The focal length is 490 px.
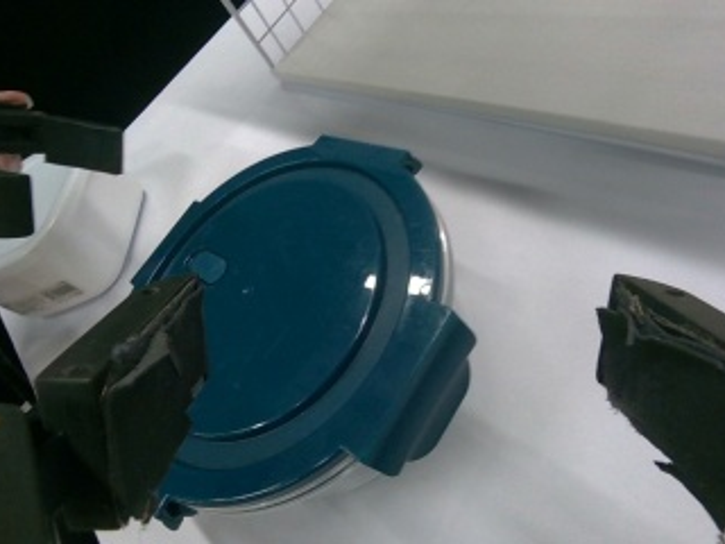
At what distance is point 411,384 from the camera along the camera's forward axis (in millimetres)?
137

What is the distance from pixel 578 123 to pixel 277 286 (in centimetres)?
16.0

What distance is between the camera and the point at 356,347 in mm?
150

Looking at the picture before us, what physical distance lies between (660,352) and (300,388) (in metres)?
0.102

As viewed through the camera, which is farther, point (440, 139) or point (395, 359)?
point (440, 139)

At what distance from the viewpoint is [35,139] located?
0.790 ft

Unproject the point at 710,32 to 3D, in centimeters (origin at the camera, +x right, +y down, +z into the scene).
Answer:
(15.5, -10.6, 21.8)

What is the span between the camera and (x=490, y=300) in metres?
0.219

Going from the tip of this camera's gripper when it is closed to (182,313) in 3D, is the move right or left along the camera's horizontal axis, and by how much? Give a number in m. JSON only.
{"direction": "left", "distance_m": 0.039}

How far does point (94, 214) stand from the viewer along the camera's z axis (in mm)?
339

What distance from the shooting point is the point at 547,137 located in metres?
0.251

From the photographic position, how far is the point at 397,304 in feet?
0.498

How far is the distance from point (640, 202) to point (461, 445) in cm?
12.8

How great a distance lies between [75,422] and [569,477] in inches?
6.36

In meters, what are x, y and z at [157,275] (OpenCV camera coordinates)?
(-0.092, 0.002, 0.220)

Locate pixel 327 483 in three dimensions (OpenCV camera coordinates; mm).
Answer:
(-10, 61, 142)

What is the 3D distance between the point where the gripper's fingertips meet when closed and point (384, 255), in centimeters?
5.4

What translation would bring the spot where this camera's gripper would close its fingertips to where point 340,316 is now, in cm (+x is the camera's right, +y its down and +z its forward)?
(-1.5, 0.8, 4.6)

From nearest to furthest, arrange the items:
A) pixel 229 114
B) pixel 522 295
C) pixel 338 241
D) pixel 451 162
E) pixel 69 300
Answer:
pixel 338 241, pixel 522 295, pixel 451 162, pixel 69 300, pixel 229 114

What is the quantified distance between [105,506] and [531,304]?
17.9cm

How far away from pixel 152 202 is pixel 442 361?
1.072 feet

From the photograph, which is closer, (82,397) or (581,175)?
(82,397)

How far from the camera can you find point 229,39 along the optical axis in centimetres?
49.3

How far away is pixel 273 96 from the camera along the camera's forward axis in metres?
0.395

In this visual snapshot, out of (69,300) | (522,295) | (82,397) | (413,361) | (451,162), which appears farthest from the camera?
(69,300)

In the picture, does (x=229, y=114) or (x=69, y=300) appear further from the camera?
(x=229, y=114)

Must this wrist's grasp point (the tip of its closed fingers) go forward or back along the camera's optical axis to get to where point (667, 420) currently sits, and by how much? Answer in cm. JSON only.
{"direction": "back", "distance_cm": 3.5}
